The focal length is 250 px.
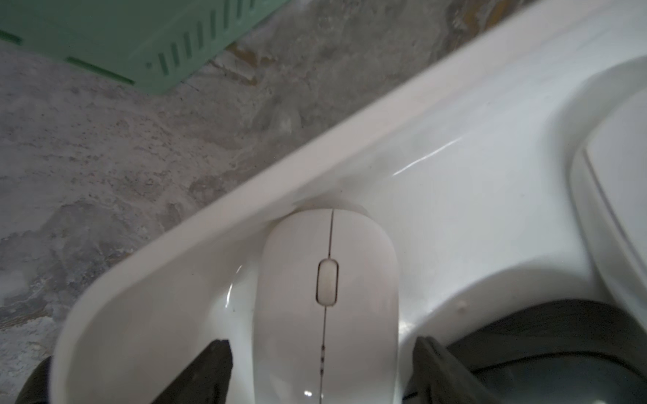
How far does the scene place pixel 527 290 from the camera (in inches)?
4.21

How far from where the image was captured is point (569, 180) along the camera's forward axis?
98mm

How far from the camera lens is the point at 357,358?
8.6 cm

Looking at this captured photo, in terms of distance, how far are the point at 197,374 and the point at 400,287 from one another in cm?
8.4

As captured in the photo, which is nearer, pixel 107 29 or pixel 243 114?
pixel 107 29

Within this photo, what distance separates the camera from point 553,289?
4.16 inches

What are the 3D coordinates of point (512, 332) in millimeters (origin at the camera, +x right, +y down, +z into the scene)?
(76, 49, 99)

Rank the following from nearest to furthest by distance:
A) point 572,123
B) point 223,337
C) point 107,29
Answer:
point 107,29 < point 572,123 < point 223,337

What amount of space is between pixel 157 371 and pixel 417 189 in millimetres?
121

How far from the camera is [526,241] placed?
0.339 ft

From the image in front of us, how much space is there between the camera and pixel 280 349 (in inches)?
3.48

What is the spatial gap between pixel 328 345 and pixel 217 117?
102mm

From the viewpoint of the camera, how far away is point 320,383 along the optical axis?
8.6 cm

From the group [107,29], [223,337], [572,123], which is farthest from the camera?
[223,337]

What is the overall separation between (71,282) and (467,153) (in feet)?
0.701

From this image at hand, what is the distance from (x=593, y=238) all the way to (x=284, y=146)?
0.126 meters

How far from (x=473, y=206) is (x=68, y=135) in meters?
0.196

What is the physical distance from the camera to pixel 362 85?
10.4cm

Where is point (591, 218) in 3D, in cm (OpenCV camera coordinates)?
(9.8, 0.6, 9.1)

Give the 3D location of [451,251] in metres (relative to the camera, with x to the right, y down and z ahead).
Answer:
(0.056, 0.020, 0.108)

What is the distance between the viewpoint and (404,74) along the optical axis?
101 mm

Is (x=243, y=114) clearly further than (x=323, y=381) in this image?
Yes
